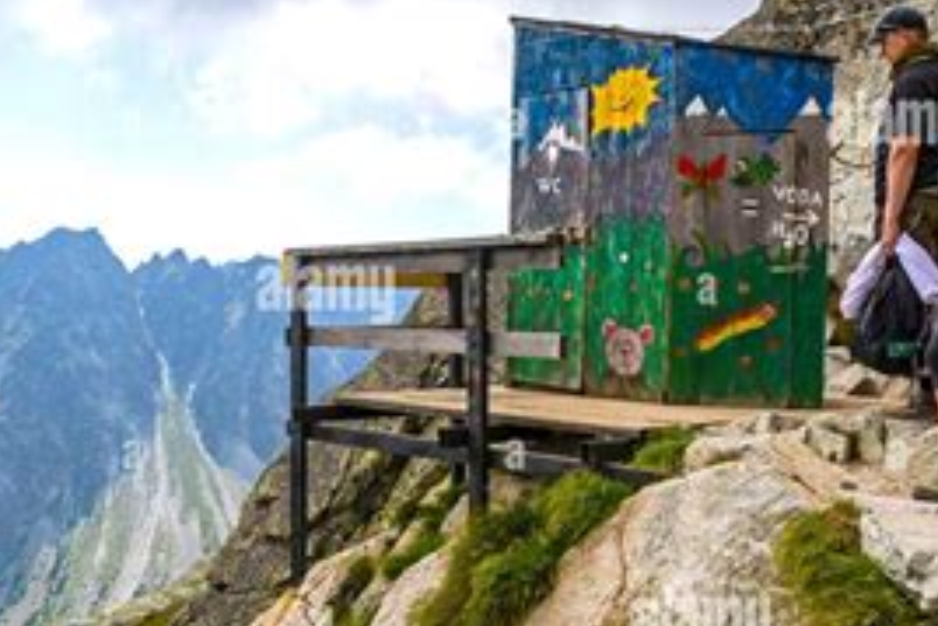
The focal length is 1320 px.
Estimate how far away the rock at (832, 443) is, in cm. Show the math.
Edge pixels: (802, 431), (856, 454)
Real span ≈ 41.3 cm
Apparent span = √((856 − 802)² + (454 − 431)²) = 59 px
Depth = focal length × real span / apparent span = 1320 × 41.3 / 59 = 924.0 cm
